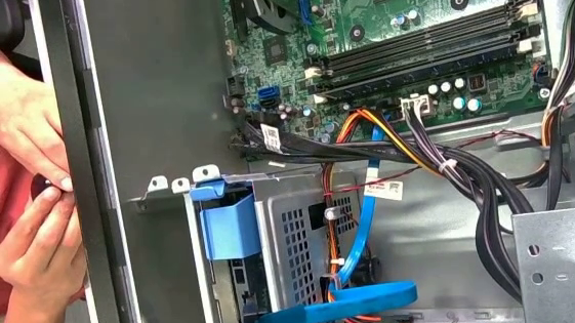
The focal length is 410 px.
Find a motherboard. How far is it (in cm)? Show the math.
Position in the image: (335, 32)
Opposite edges: (227, 46), (547, 46)
Apparent size = 547 - 227 = 320 px
True size: about 24.7 cm
Depth = focal length * true size / apparent size = 410 * 24.7 / 320 = 31.6 cm
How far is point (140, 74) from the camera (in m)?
0.256
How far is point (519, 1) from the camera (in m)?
0.252
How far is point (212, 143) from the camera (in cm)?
32.2
